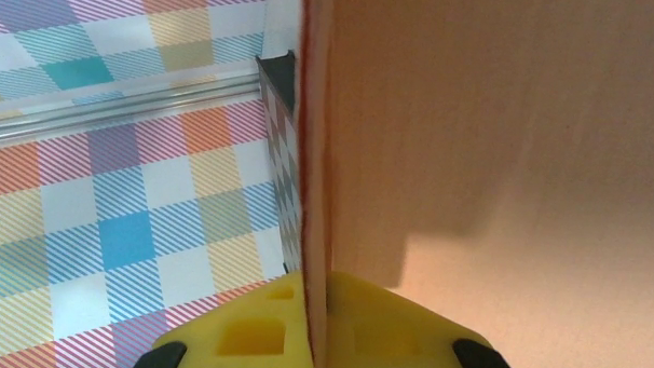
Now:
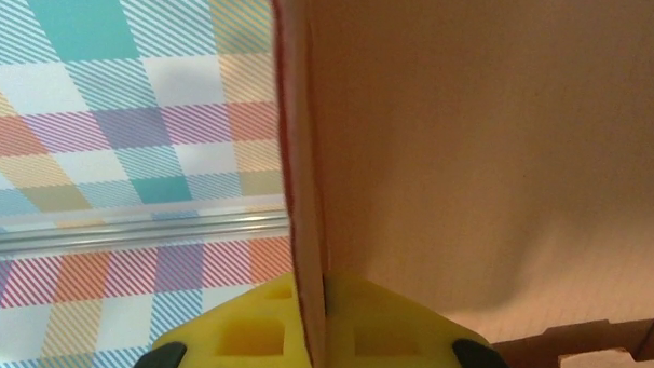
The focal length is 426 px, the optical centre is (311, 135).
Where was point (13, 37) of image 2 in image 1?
out of view
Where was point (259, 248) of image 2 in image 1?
[191, 121]
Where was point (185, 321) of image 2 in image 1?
[129, 195]
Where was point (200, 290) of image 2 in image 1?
[139, 167]
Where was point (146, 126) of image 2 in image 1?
[45, 4]
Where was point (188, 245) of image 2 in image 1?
[118, 126]
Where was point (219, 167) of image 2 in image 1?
[137, 44]
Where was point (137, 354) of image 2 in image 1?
[88, 230]
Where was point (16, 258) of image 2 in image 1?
out of view
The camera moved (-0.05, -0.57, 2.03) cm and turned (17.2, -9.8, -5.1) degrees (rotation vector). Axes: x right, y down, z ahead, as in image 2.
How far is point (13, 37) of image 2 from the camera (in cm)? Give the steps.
In image 1: out of view, so can't triangulate
Depth by eye ≈ 44.6 cm
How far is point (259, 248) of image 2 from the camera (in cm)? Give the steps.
In image 1: (191, 121)
Lens distortion: small
Without the rotation = (191, 121) rotated by (-17.2, 9.8, 5.1) degrees = (261, 243)
Disparity in y = 243 − 248 = -5 px, too small to triangulate
Depth by eye ≈ 82.3 cm
